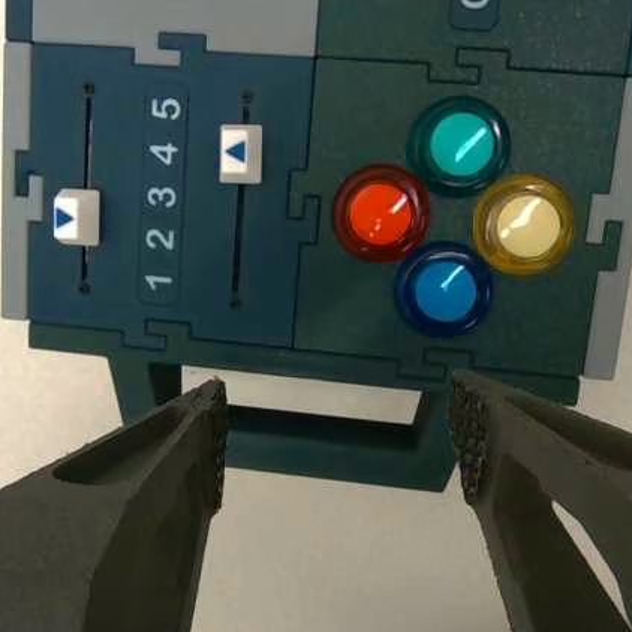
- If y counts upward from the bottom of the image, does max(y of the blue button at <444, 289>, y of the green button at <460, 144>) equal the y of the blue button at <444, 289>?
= no
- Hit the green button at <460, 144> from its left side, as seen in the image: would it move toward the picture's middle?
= no
